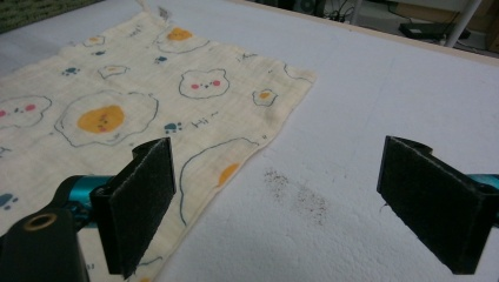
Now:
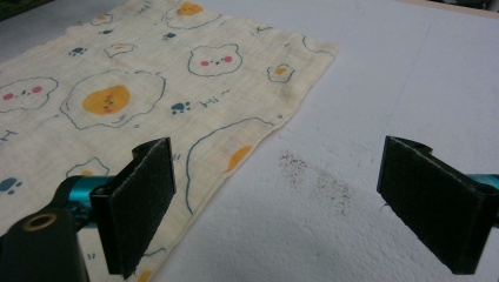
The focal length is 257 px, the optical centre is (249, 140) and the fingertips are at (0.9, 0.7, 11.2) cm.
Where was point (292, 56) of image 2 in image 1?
[274, 81]
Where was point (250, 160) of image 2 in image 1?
[237, 176]
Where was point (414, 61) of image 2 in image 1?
[381, 89]
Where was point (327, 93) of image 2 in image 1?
[306, 116]
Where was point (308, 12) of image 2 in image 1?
[289, 41]
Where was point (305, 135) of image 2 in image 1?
[287, 154]
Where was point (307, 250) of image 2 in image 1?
[289, 256]
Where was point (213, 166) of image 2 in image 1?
[204, 182]
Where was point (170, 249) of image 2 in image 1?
[166, 258]
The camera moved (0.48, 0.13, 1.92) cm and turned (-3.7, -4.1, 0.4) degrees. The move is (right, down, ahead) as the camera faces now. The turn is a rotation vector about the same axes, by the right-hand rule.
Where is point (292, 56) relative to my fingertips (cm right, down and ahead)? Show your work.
Same point in image 1: (274, 81)
Lens distortion: small
With the camera's turn undone = (274, 81) rotated by (3.7, 4.1, -0.4) degrees = (293, 62)
Parallax in y = 62 - 56 = 6 px, too small to triangulate
Estimated depth ≈ 24.4 cm
Right of the camera = (x - centre x) * depth / focal length = (292 - 249) * 24.4 / 257 = 4.1 cm
Down from the camera = (y - centre y) * depth / focal length = (56 - 140) * 24.4 / 257 = -8.0 cm
From the fingertips = (right, down, depth) - fingertips = (4.1, -8.0, 24.4) - (0.9, 0.7, 11.2) = (3.2, -8.7, 13.2) cm
Would the fingertips close on that exact spot? no
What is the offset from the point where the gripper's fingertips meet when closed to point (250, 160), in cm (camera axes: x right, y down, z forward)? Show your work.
Same point in image 1: (237, 176)
Lens distortion: small
With the camera's turn undone = (237, 176) rotated by (3.7, 4.1, -0.4) degrees = (256, 159)
Parallax in x = 256 - 250 = 6 px, too small to triangulate
Estimated depth ≈ 16.7 cm
Right of the camera = (x - centre x) * depth / focal length = (250 - 249) * 16.7 / 257 = 0.1 cm
Down from the camera = (y - centre y) * depth / focal length = (160 - 140) * 16.7 / 257 = 1.3 cm
From the fingertips = (right, down, depth) - fingertips = (0.1, 1.3, 16.7) - (0.9, 0.7, 11.2) = (-0.8, 0.6, 5.5) cm
Would the fingertips close on that exact spot? no
